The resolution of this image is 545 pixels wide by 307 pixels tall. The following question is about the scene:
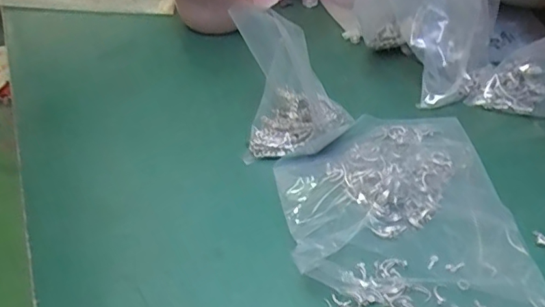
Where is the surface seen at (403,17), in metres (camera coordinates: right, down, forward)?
(0.175, -0.181, 0.677)

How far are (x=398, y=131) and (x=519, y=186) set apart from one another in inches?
5.49

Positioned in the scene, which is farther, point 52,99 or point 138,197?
point 52,99

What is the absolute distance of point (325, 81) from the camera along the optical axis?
65.5cm

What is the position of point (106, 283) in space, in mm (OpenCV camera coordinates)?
(-143, 112, 439)

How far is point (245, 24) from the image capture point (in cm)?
53.3

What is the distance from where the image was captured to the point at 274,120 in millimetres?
566

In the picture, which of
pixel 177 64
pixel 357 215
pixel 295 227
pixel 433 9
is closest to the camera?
pixel 295 227

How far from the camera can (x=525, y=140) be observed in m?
0.574

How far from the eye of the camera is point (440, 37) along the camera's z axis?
0.631 meters

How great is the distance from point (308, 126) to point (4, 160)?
1354 mm

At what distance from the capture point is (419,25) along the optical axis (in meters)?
0.621

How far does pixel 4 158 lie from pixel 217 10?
1184 mm

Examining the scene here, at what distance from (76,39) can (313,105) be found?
40.0cm

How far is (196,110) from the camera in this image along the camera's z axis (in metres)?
0.634

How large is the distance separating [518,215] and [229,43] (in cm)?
44.0

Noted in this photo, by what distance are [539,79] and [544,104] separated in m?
0.040

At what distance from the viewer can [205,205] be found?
494 millimetres

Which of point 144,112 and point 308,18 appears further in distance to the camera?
point 308,18

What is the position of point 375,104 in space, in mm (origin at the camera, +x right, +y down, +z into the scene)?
(130, -62, 642)

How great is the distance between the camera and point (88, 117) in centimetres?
61.9

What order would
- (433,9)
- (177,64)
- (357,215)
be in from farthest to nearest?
(177,64)
(433,9)
(357,215)

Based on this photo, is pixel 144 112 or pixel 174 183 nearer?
pixel 174 183
